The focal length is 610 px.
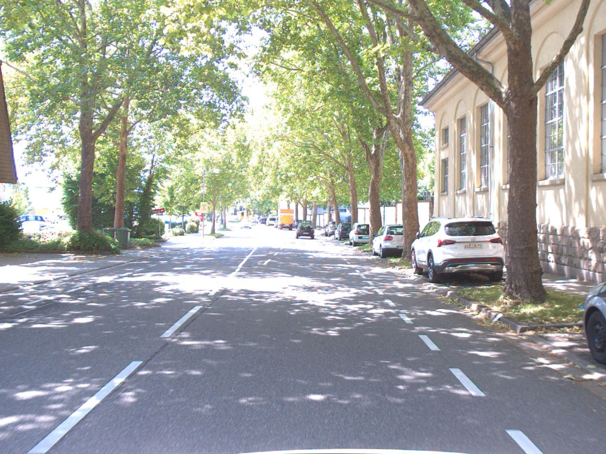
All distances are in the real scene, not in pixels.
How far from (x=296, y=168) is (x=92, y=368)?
163 ft

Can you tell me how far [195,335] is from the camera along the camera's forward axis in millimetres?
8263

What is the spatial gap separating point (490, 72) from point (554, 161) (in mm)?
7543

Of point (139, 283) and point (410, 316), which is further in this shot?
point (139, 283)

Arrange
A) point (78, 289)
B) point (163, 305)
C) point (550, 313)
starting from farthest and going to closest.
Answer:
point (78, 289), point (163, 305), point (550, 313)

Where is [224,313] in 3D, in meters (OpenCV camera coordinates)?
(-1.30, 1.36, 10.17)

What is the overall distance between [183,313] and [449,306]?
4858 mm

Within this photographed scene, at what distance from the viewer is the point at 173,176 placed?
5736 centimetres

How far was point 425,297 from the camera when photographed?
13.0 m

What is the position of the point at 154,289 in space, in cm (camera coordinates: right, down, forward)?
(-328, 133, 1372)

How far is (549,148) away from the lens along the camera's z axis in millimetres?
18024

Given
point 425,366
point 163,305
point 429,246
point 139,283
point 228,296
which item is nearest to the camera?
point 425,366

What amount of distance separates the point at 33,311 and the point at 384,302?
6.35m

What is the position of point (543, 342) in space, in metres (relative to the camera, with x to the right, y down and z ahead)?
(3.20, 1.46, 8.02)

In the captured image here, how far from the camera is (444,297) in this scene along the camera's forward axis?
1274cm

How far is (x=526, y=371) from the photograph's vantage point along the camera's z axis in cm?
638

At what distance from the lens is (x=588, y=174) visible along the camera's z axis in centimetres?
1508

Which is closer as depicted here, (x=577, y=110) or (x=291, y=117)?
(x=577, y=110)

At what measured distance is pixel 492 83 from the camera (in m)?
11.3

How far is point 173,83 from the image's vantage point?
22.7 meters

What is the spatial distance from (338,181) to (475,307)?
156ft

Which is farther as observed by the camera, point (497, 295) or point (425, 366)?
point (497, 295)

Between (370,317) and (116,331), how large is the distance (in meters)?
3.94
